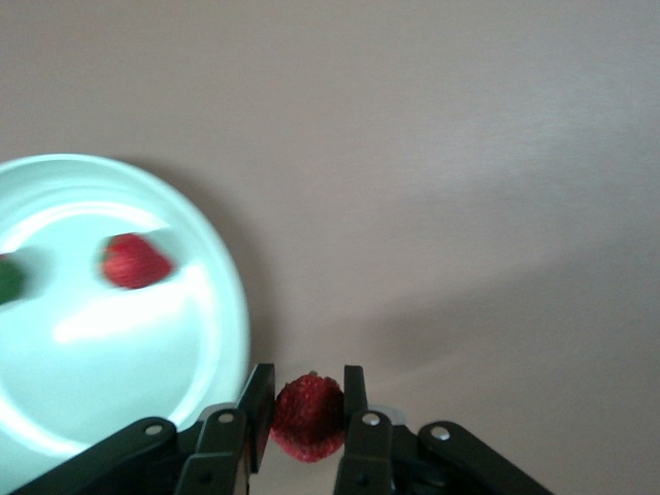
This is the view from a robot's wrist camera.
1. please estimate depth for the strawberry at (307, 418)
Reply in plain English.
It's about 5.8in away.
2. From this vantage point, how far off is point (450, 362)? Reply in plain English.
I'd estimate 9.1in.
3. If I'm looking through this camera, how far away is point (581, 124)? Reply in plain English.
The depth is 9.0in.
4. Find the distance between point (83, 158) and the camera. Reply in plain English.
Roughly 8.3in.
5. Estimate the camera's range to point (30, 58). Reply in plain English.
Roughly 9.4in.
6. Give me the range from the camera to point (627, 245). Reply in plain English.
About 8.9in.
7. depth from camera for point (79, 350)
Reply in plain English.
Depth: 9.2in.
